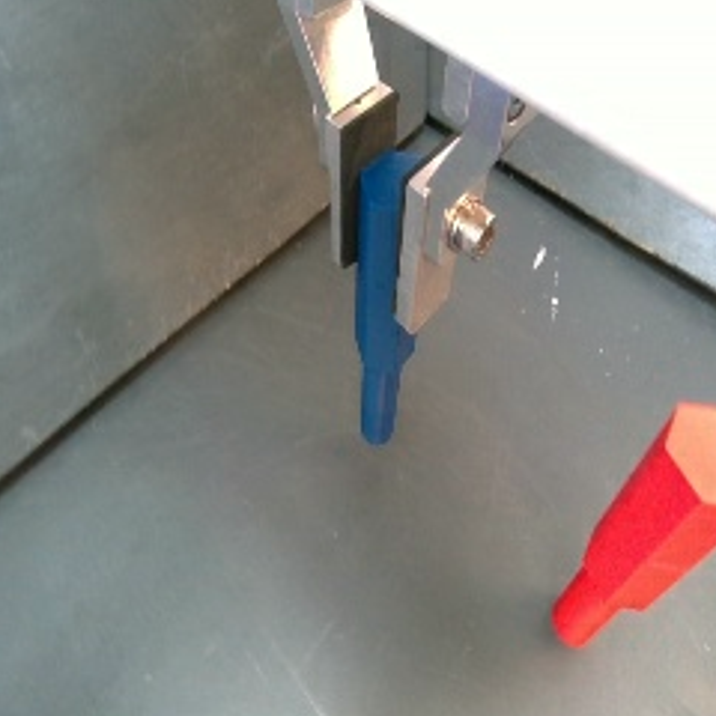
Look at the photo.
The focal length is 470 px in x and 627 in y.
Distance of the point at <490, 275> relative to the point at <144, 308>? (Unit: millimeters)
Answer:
195 mm
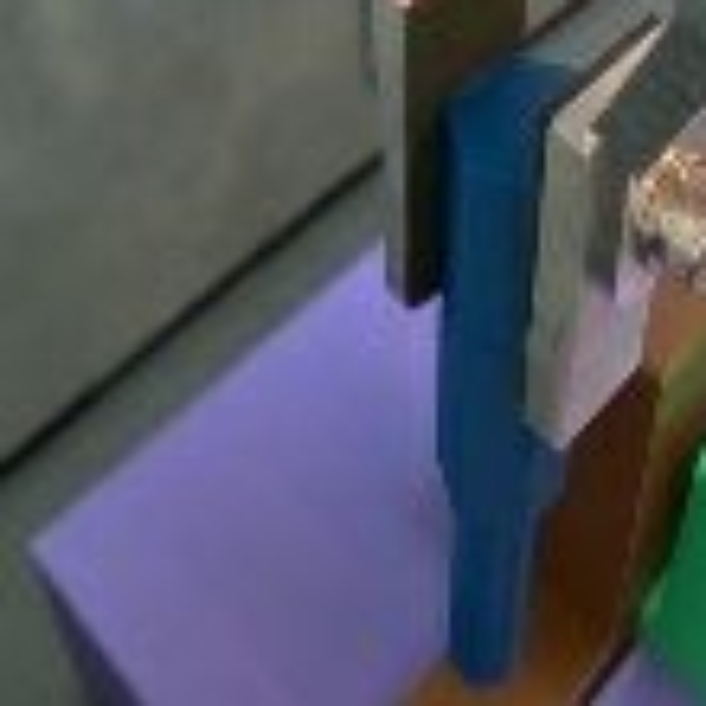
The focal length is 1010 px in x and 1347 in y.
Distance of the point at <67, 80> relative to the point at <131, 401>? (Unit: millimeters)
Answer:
89 mm
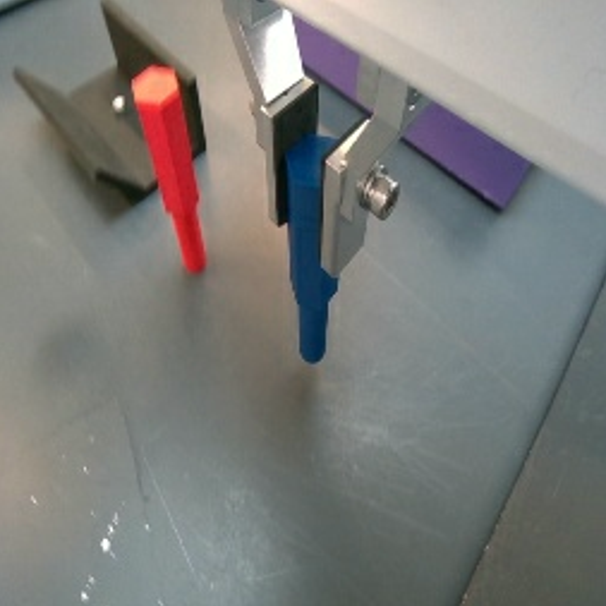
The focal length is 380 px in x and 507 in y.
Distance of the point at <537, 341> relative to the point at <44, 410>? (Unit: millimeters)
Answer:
301 mm
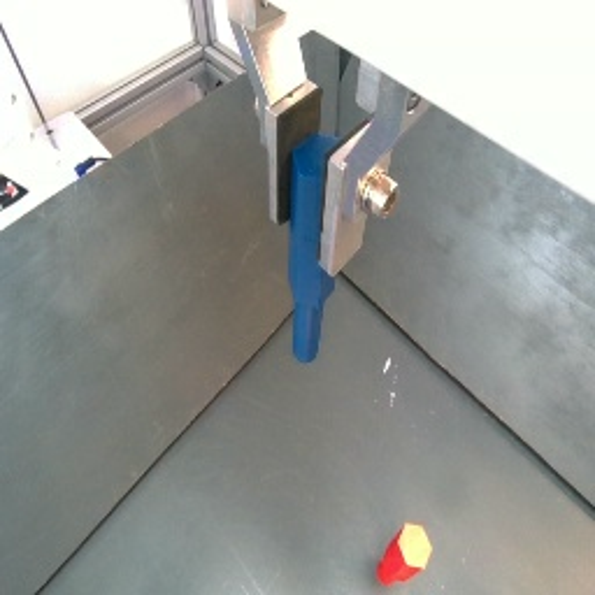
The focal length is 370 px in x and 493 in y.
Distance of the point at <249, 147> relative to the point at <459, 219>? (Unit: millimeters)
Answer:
241 mm
